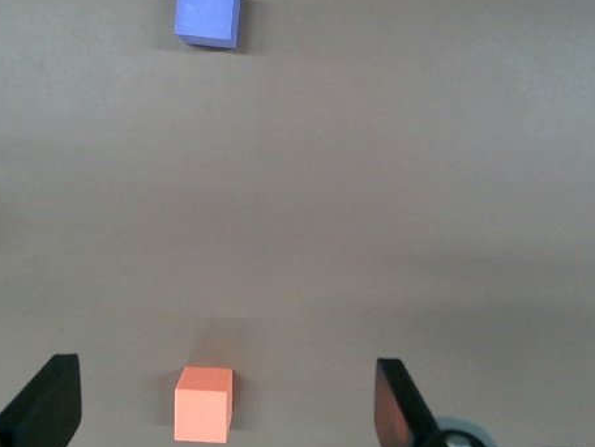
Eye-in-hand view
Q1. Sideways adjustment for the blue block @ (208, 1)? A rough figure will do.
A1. left 2 inches

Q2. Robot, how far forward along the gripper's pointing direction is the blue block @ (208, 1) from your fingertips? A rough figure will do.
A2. 15 inches

